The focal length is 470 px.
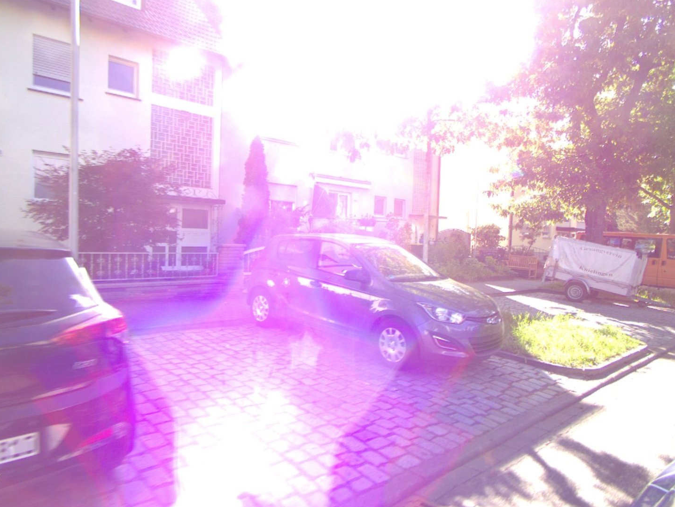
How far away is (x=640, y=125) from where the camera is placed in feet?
45.2

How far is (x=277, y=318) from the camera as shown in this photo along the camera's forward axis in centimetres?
721

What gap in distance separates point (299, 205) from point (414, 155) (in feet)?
24.9

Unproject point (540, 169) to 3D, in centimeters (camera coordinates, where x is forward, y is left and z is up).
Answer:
(1591, -651, 261)

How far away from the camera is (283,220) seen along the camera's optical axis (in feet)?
49.6

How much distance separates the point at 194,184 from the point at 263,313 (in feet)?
26.6

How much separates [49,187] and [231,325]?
180 inches

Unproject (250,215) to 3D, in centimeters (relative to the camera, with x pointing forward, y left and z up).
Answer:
(1346, 258, 106)

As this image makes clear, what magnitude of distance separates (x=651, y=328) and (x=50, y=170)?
1192cm

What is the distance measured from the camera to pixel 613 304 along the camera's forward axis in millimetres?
12655

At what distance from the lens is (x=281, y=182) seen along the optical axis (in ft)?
55.1

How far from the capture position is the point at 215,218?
584 inches

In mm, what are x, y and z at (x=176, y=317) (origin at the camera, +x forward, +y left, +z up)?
(6878, 2447, -933)

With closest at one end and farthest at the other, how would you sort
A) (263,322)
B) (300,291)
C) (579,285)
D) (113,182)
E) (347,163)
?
(300,291)
(263,322)
(113,182)
(579,285)
(347,163)

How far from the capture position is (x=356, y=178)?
19.3m

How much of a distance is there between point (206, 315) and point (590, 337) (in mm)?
5809

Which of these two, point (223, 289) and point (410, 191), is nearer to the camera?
point (223, 289)

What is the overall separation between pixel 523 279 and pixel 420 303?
13.8m

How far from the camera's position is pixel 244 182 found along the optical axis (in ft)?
44.6

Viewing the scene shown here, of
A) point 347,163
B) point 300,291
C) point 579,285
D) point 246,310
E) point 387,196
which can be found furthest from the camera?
point 387,196

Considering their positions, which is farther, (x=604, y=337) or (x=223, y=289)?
(x=223, y=289)

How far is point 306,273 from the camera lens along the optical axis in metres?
6.64
